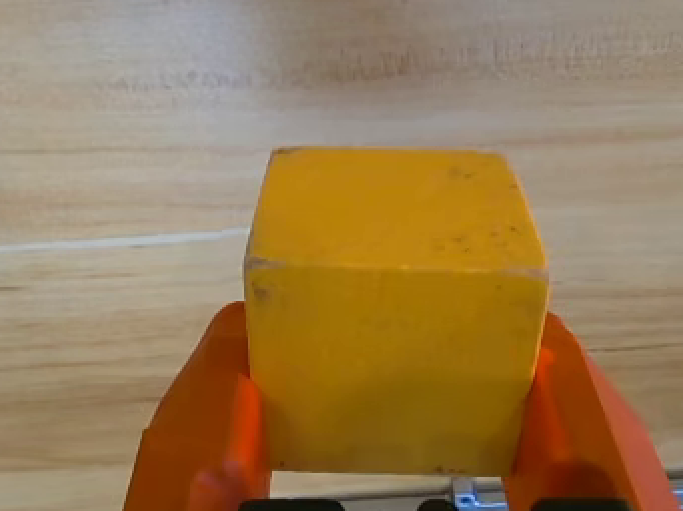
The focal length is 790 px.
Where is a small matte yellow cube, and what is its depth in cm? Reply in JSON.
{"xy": [396, 274], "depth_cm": 10.8}
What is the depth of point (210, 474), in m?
0.100
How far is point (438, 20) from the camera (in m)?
0.196
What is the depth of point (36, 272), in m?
0.233
